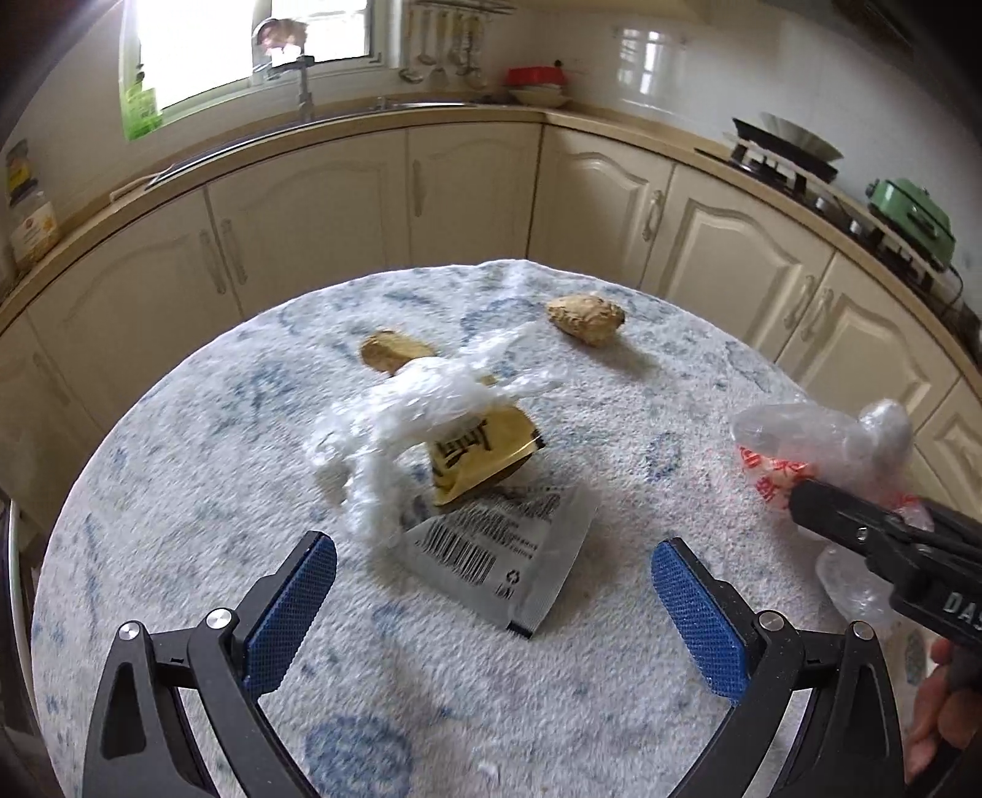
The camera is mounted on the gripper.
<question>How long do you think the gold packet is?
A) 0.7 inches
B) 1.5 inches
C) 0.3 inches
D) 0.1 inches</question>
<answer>B</answer>
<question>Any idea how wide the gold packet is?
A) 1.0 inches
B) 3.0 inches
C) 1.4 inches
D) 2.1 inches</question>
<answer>A</answer>
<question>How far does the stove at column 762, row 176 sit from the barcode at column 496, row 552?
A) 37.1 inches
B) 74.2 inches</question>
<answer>A</answer>
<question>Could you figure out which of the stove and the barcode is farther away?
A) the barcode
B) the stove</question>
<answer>B</answer>
